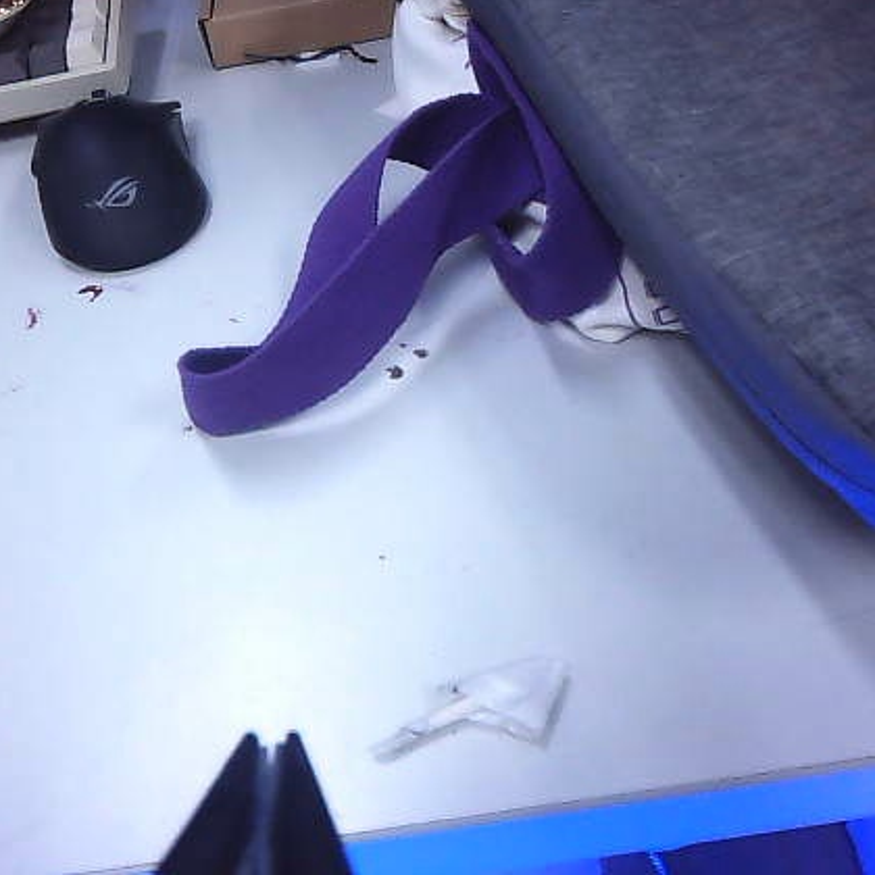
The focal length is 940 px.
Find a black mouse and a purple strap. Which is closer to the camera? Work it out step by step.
Black mouse: at (117, 178), depth ≈ 38.4 cm
Purple strap: at (482, 144), depth ≈ 31.1 cm
Compare the depths: 31.1 < 38.4
Closer: purple strap
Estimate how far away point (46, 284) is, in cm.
38.6
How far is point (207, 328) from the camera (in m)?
0.346
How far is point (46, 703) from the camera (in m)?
0.237
